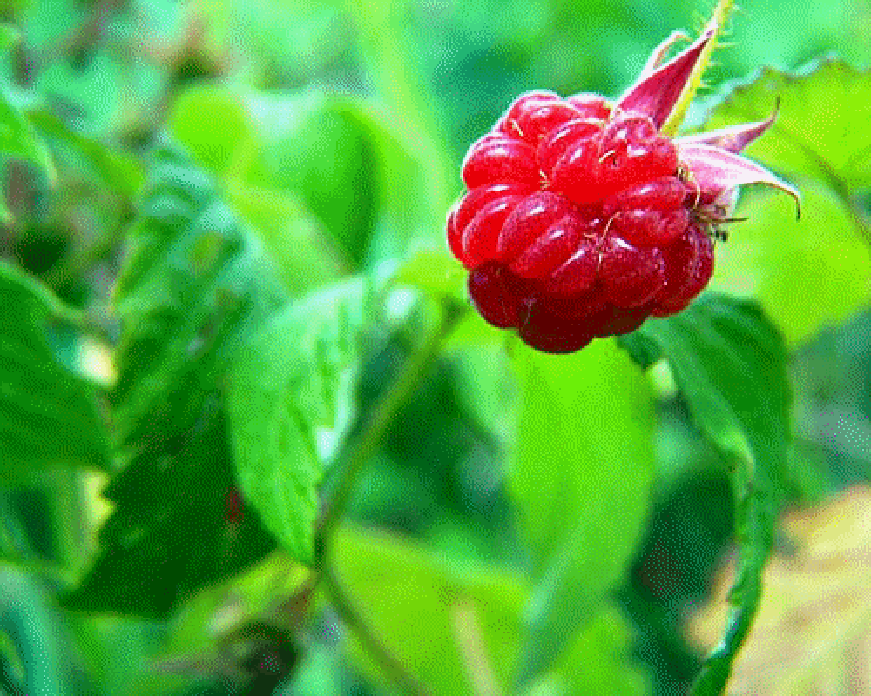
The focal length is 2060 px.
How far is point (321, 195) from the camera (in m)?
0.244
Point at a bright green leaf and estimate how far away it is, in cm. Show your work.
Position in the image: (577, 484)
Endpoints: (546, 669), (594, 341)
Size in pixels = sqrt((594 - 546)**2 + (669 - 341)**2) = 331 px
True size ~ 3.2 cm
Depth = focal length * true size / size in pixels = 2060 * 3.2 / 331 = 19.9 cm
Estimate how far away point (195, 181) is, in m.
0.187
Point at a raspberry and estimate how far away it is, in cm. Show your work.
Position in the image: (594, 211)
Endpoints: (469, 291), (772, 117)
Size in pixels = sqrt((772 - 469)**2 + (291 - 117)**2) = 349 px
True size ~ 2.4 cm
Depth = focal length * true size / size in pixels = 2060 * 2.4 / 349 = 14.2 cm
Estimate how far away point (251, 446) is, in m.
0.163
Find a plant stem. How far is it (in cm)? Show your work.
Position in the image: (384, 421)
Endpoints: (316, 547), (452, 307)
Size in pixels = sqrt((452 - 316)**2 + (547 - 307)**2) = 276 px
True size ~ 2.5 cm
Depth = focal length * true size / size in pixels = 2060 * 2.5 / 276 = 18.7 cm
